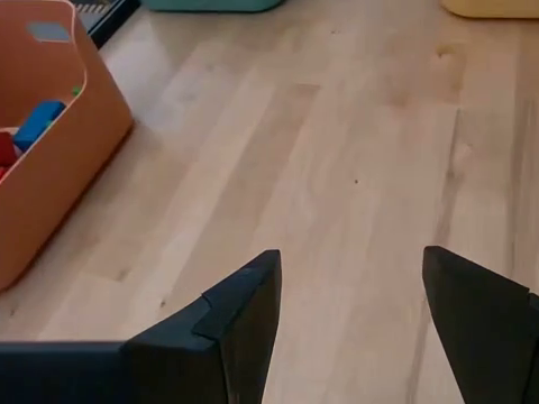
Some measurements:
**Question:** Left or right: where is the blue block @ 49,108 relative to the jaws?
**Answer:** Left.

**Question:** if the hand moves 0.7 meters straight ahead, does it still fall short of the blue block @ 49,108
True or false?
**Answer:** False.

